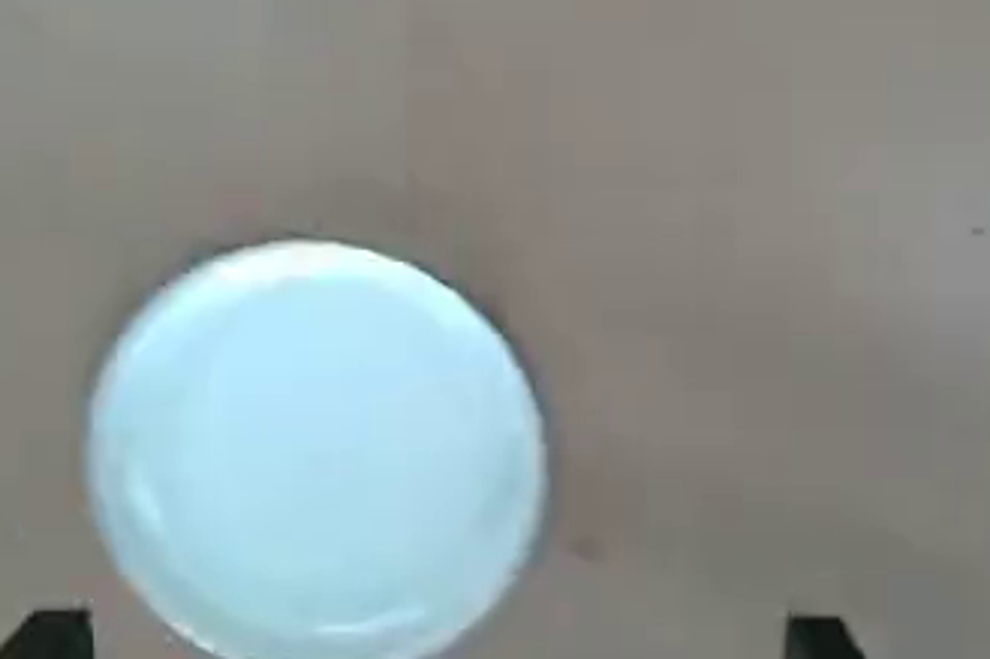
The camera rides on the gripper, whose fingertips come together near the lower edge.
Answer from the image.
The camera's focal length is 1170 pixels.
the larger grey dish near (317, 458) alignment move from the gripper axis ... 3.0 inches left, then 3.1 inches down
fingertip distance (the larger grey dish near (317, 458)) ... 13.6 inches
